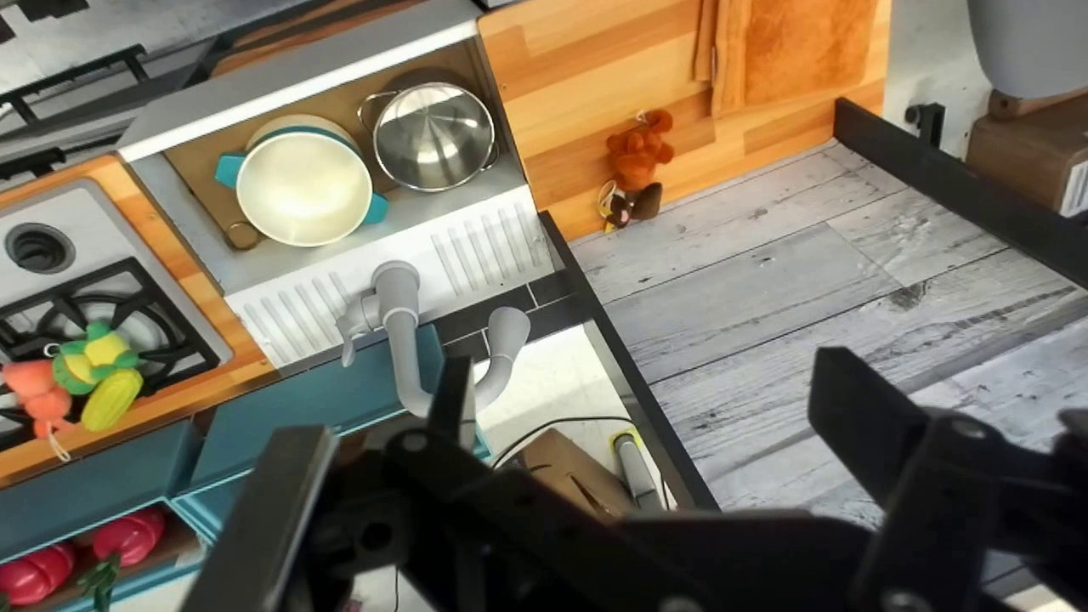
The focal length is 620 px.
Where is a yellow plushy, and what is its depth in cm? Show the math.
Location: (111, 399)
Opposite edges: (87, 430), (134, 368)
Size in the image = √((134 − 87)² + (430 − 368)²) = 78 px
Physical size ≈ 8.1 cm
Distance = focal length × physical size ÷ size in the image = 620 × 8.1 ÷ 78 = 64.4 cm
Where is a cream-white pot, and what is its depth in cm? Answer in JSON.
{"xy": [304, 189], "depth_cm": 65.9}
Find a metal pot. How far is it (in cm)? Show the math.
Location: (434, 135)
Opposite edges: (374, 153), (492, 121)
Size in the image = √((492 − 374)² + (153 − 121)²) = 122 px
Physical size ≈ 12.4 cm
Distance = focal length × physical size ÷ size in the image = 620 × 12.4 ÷ 122 = 63.0 cm
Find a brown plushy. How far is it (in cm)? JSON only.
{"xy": [648, 201], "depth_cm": 64.3}
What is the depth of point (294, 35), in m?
0.816
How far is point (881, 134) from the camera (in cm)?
62.8
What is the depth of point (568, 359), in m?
0.663
